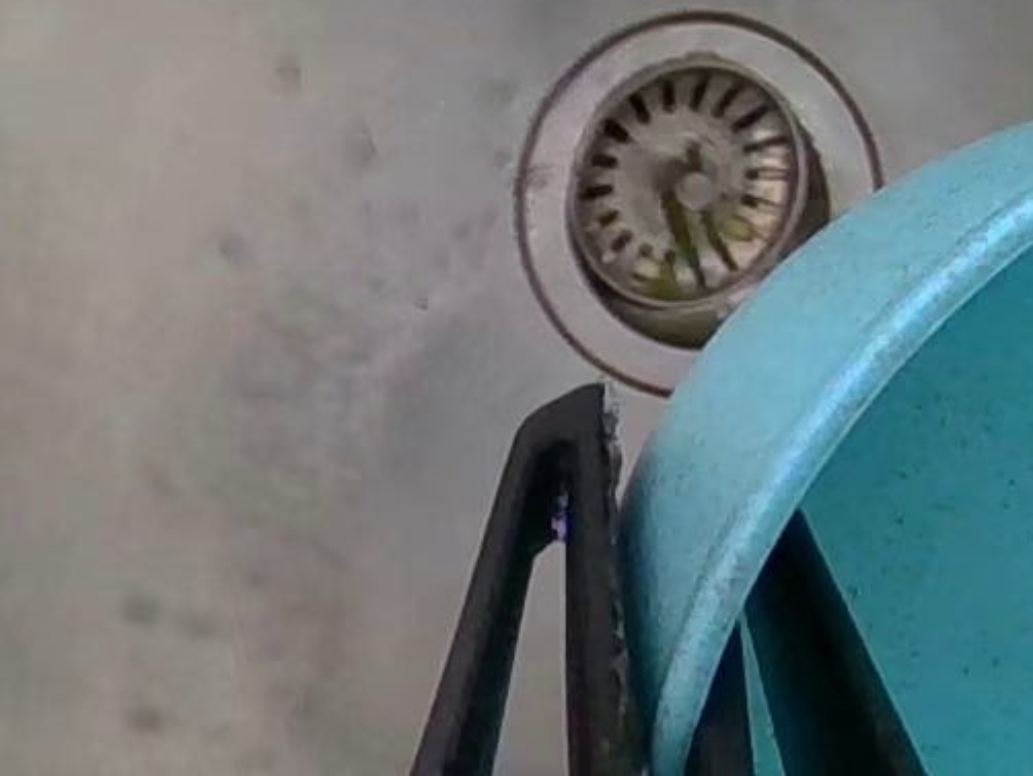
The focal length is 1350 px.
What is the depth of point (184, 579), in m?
0.387
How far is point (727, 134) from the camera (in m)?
0.385
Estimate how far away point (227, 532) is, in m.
0.388
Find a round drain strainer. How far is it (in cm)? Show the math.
Location: (700, 157)
Opposite edges: (544, 304), (801, 52)
Span in the image = √((801 - 544)² + (304 - 52)²) = 360 px
Physical span ≈ 10.2 cm
Distance from the camera = focal length × physical span / span in the image = 1350 × 10.2 / 360 = 38.2 cm
